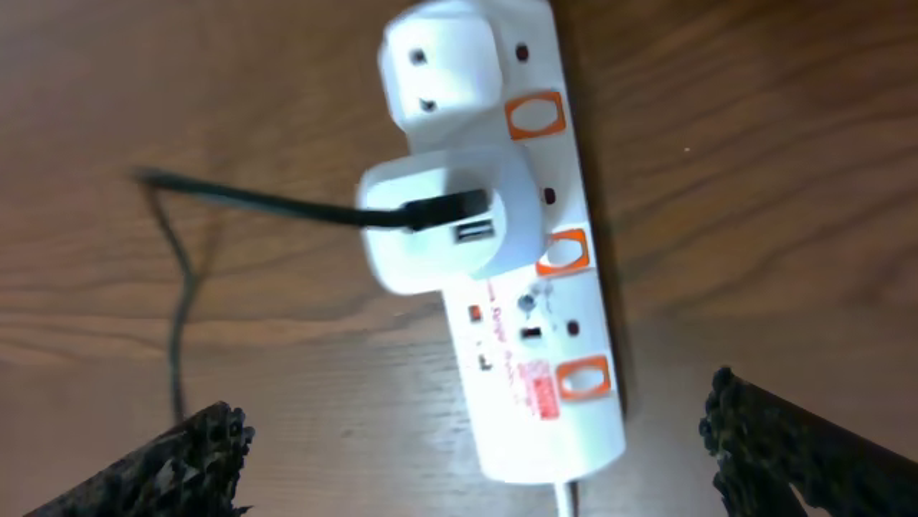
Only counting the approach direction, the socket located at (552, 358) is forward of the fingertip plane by 9 cm.
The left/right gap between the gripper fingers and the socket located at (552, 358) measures 4 cm right.
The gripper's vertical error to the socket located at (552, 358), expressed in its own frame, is 5 cm down.
